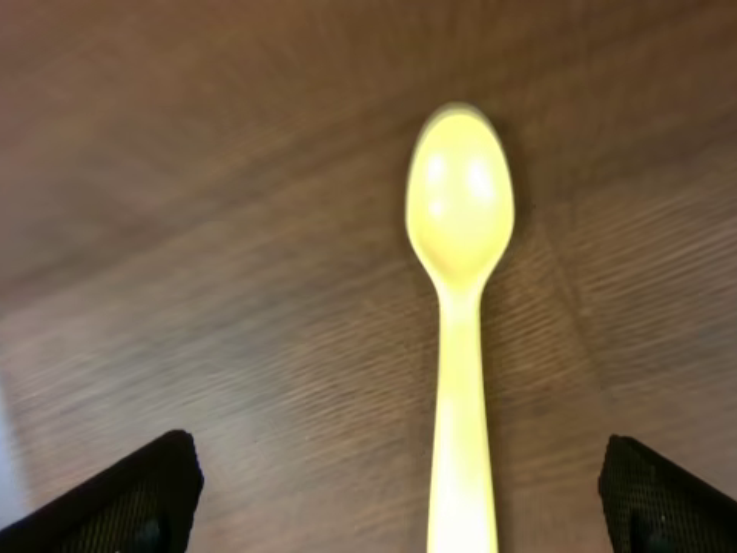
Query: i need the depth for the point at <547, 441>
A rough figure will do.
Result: 15 centimetres
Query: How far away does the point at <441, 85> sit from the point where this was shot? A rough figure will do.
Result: 17 centimetres
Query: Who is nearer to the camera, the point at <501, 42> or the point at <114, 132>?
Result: the point at <501, 42>
